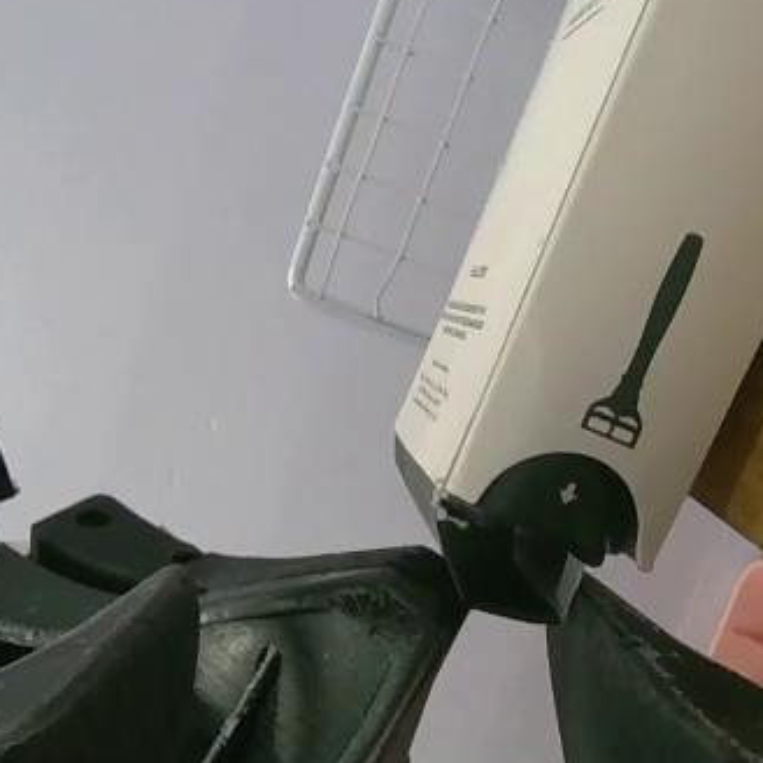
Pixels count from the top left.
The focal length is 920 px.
**Question:** Say whether the arm needs to shift left or right to align with the box located at column 733, row 24.
**Answer:** Aligning the TCP with the box located at column 733, row 24 requires a shift to the right.

**Question:** Looking down the gripper's axis, how far ahead of the tips is the box located at column 733, row 24?
**Answer:** Along the tool axis, the box located at column 733, row 24 sits beyond the tool tip by 0.035 meters.

